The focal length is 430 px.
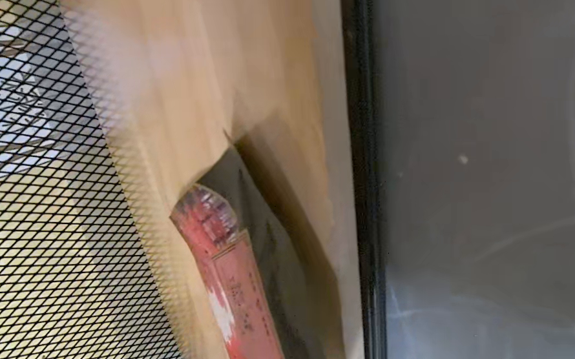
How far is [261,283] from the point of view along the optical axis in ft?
0.390

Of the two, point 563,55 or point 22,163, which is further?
point 22,163

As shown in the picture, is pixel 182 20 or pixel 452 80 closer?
pixel 452 80

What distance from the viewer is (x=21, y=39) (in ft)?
1.248

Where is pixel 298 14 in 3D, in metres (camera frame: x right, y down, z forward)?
(0.003, -0.031, 0.089)

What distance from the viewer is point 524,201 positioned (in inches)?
2.91

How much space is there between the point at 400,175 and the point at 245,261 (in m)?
0.050

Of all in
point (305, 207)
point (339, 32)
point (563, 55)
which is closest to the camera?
point (563, 55)

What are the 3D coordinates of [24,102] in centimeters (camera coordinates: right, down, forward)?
(-22.1, -6.0, 40.7)

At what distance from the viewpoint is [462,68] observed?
75 mm

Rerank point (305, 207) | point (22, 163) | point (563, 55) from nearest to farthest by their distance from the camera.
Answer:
point (563, 55)
point (305, 207)
point (22, 163)

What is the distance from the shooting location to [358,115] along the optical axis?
3.60 inches

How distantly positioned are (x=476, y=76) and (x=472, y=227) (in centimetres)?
2.9

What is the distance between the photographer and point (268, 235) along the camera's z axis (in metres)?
0.118

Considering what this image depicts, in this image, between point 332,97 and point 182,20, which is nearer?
point 332,97

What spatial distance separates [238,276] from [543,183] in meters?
0.083

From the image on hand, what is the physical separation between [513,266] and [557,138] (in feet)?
0.086

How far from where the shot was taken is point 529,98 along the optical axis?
0.221ft

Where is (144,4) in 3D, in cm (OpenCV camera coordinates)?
(-4.0, -4.7, 13.5)

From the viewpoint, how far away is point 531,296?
0.079m

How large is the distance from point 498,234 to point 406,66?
0.035m

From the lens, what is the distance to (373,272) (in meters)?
0.109

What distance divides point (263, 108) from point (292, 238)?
34 millimetres
